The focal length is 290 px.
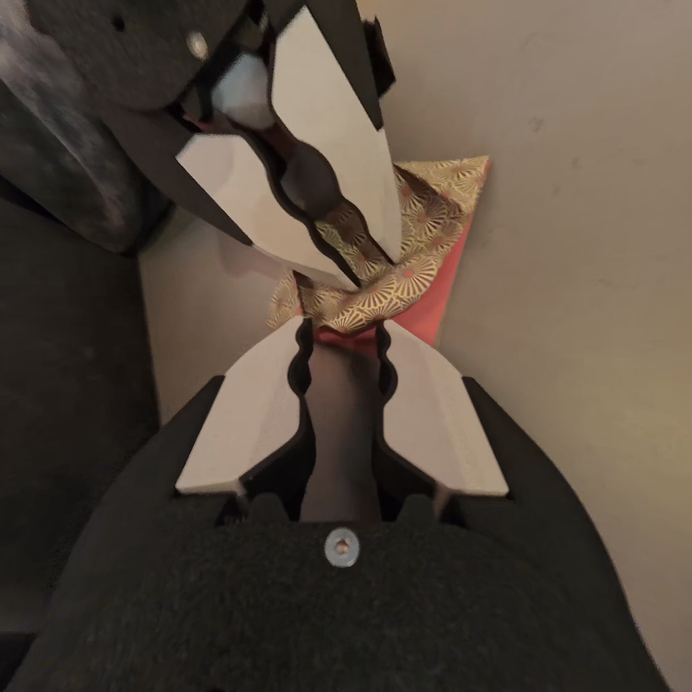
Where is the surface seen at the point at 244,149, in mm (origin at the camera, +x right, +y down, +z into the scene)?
(-39, -75, 111)

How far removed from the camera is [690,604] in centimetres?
9.2

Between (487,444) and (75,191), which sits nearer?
(487,444)

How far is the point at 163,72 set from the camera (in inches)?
3.74

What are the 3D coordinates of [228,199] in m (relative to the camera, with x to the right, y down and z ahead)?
(-0.049, -0.060, 0.120)

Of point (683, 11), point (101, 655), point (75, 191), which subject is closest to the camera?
point (101, 655)

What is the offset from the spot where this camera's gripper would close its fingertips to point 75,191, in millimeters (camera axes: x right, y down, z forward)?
(-196, -101, 68)

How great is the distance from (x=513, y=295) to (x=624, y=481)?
78mm

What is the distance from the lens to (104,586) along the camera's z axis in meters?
0.05

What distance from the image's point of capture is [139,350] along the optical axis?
0.757ft

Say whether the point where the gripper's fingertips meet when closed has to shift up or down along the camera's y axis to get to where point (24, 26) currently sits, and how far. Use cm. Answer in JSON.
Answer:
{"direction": "up", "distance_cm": 13.9}

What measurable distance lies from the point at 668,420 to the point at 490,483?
0.289 ft

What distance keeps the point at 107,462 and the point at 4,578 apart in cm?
6.2

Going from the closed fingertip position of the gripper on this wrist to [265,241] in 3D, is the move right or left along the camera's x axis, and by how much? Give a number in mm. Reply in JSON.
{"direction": "left", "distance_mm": 36}

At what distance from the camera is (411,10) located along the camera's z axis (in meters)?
0.17

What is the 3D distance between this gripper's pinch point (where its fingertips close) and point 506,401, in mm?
79

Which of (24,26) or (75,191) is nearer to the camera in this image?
(24,26)

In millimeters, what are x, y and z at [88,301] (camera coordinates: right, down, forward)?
(-200, -35, 225)

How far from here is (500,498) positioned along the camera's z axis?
0.200 ft

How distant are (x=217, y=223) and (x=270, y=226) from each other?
0.073 feet

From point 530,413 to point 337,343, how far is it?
3.69 inches

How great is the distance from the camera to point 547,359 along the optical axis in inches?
4.63

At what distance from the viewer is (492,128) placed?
141 mm

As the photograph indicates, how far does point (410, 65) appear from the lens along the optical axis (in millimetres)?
166

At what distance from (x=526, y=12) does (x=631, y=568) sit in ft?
0.80

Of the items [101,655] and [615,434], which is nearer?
[101,655]

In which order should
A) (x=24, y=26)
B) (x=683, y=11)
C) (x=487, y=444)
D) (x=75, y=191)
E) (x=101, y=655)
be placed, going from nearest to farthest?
(x=101, y=655) → (x=487, y=444) → (x=683, y=11) → (x=24, y=26) → (x=75, y=191)
